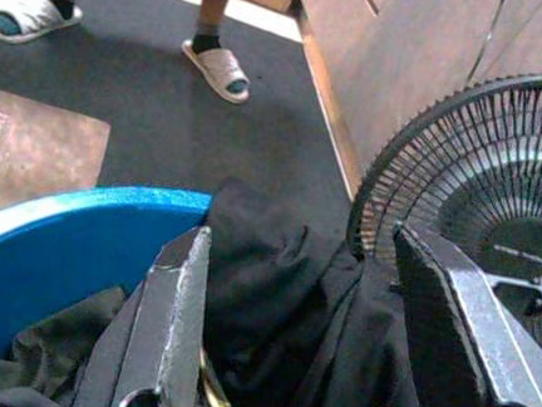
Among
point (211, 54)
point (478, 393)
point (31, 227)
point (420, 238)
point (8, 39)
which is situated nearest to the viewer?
point (478, 393)

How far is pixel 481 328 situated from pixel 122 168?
95.8 centimetres

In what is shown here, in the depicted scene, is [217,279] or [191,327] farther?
[217,279]

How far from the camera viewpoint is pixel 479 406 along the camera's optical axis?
0.234 ft

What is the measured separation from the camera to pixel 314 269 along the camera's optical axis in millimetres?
301

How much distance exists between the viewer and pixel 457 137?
1.661ft

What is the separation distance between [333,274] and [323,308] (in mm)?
21

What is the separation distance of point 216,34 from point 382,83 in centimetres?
44.8

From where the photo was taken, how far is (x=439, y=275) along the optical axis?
8.9 cm

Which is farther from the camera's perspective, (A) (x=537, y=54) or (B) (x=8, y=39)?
(B) (x=8, y=39)

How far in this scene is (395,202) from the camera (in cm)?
52.6

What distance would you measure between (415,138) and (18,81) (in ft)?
2.782

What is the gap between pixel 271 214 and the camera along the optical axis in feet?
1.012

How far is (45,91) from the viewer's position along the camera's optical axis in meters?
1.021

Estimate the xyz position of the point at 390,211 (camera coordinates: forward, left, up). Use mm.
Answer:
(528, -120, -8)

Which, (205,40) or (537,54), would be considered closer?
(537,54)

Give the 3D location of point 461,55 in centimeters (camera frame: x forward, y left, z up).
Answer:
(100.0, -36.6, 28.5)

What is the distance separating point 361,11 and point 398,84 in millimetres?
336

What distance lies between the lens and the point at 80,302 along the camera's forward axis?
296mm

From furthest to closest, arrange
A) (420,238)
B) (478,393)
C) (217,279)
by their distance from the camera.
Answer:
(217,279) → (420,238) → (478,393)

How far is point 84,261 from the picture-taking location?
11.02 inches

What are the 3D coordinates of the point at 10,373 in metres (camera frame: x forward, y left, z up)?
(0.259, 0.135, -0.088)

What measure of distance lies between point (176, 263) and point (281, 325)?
0.729 ft
